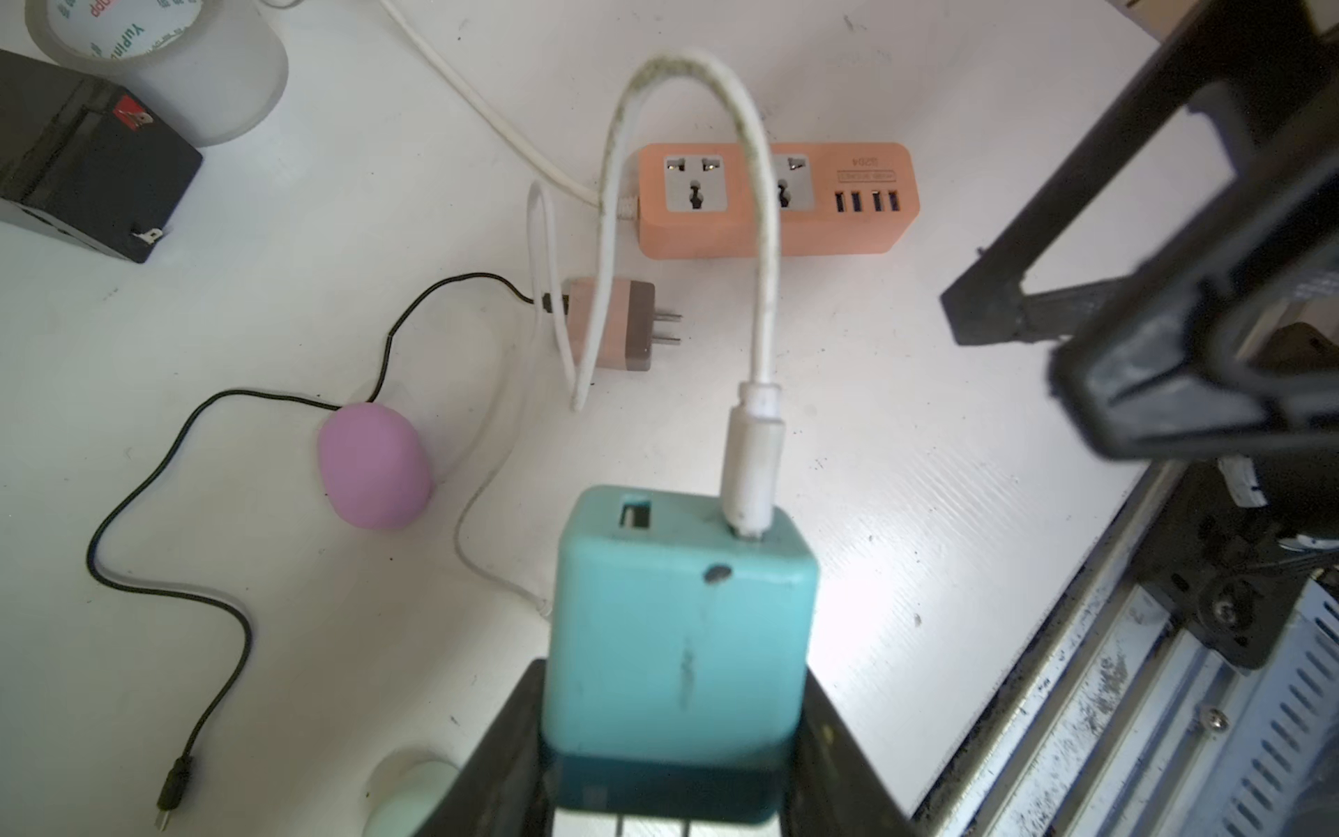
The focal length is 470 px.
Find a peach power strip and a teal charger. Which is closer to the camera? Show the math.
Peach power strip: at (848, 199), depth ≈ 25.9 cm
Teal charger: at (681, 605), depth ≈ 7.3 cm
Compare the depths: 7.3 < 25.9
Answer: teal charger
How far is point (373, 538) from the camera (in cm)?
23.5
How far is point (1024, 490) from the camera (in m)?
0.261
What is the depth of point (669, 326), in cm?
26.9
